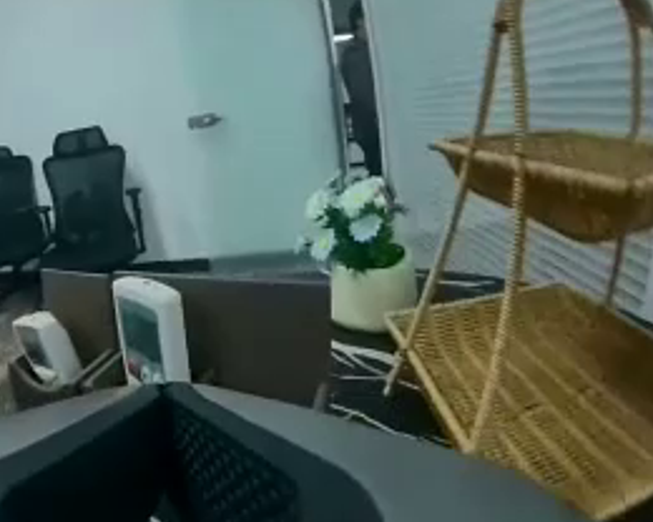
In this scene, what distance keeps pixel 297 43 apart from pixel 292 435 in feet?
7.743

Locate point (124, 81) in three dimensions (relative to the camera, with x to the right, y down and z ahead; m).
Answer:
(-1.181, -1.112, 1.926)

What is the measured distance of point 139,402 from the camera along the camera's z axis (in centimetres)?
9.3

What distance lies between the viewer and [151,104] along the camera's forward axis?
2.005 meters

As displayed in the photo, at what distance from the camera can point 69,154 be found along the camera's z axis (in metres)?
1.775

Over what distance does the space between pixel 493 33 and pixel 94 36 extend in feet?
8.243

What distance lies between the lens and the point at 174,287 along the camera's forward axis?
0.801 ft

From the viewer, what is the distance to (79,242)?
183.3 cm

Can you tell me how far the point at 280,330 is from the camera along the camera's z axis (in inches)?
9.34

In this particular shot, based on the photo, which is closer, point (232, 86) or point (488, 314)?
point (488, 314)

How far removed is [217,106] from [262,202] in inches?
25.64

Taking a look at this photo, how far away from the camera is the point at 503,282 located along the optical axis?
0.561m

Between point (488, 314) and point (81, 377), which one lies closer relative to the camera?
point (81, 377)

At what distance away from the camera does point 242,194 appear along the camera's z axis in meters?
2.290

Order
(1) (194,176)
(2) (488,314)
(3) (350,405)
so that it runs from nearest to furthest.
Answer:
(3) (350,405) → (2) (488,314) → (1) (194,176)

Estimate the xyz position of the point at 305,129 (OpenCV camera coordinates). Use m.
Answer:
(-0.098, -0.777, 2.221)

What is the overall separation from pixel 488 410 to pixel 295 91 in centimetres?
220.5

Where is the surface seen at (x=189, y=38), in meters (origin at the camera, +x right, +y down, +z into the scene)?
(-0.735, -1.331, 1.923)

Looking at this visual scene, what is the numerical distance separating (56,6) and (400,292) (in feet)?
8.830

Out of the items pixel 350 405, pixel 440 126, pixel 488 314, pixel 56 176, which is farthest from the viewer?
pixel 56 176

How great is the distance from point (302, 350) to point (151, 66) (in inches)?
91.11

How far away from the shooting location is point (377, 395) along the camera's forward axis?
37.5 cm

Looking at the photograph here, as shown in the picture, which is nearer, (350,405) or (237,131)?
(350,405)
